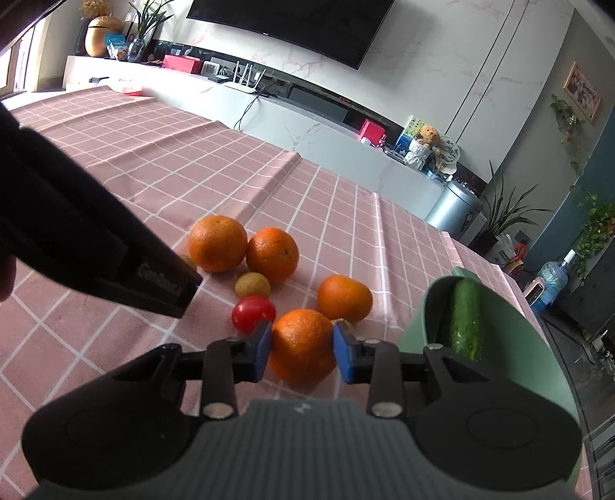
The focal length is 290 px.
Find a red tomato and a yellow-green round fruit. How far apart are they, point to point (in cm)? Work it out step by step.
Red tomato: pixel (250, 309), depth ~ 17.8 cm
Yellow-green round fruit: pixel (253, 284), depth ~ 19.8 cm
Gap across the image ~ 1.5 cm
Depth gap = 19.8 - 17.8 = 2.0 cm
Straight-line distance = sqrt(gap across the image**2 + depth gap**2) = sqrt(1.5**2 + 2.0**2) = 2.5 cm
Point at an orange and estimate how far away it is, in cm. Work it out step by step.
Location: (216, 240)
Edge pixels: (217, 215), (217, 272)
Size in pixels = 272 - 215 = 57 px
True size ~ 4.2 cm
Depth = focal length * true size / size in pixels = 290 * 4.2 / 57 = 21.4 cm
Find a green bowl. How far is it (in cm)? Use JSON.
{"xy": [515, 351], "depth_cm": 20.8}
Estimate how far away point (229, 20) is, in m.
1.296
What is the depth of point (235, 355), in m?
0.096
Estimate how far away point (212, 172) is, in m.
0.339
